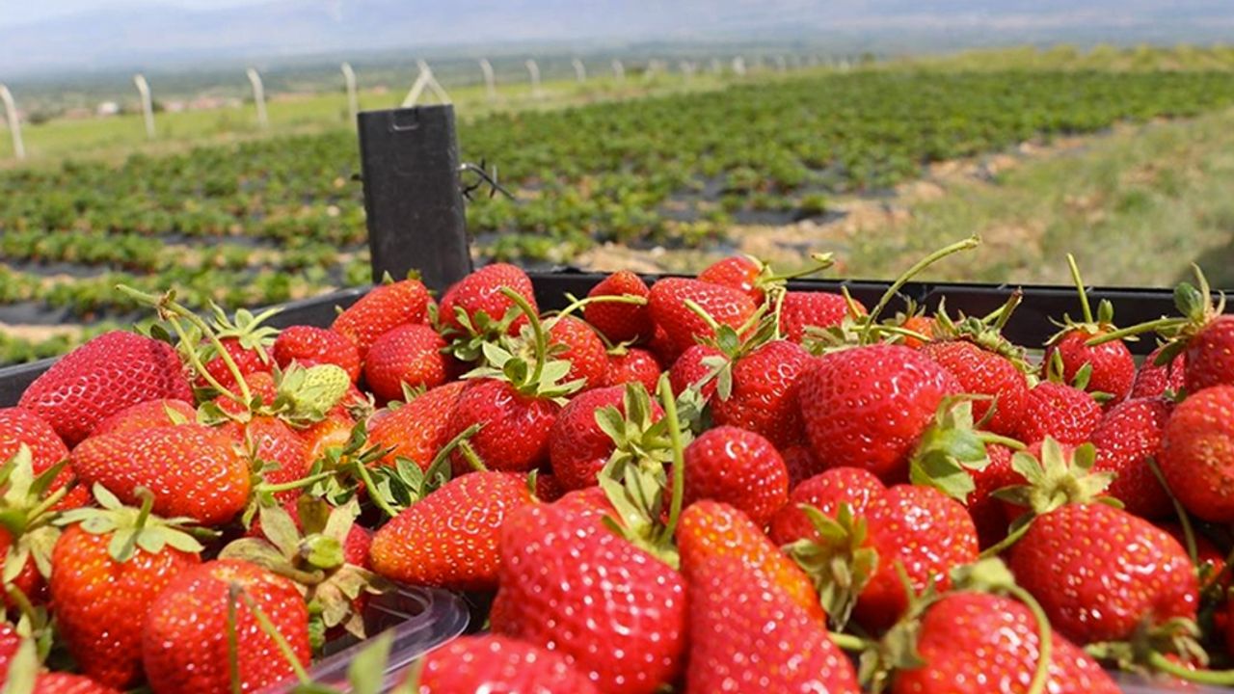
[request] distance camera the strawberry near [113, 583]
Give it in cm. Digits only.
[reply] 38.0
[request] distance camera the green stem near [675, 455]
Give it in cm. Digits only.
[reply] 36.6
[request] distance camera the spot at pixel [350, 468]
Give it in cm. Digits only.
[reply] 45.3
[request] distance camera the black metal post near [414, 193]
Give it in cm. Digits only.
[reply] 70.7
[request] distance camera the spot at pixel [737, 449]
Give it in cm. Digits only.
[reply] 37.5
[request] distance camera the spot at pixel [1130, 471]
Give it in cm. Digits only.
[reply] 40.6
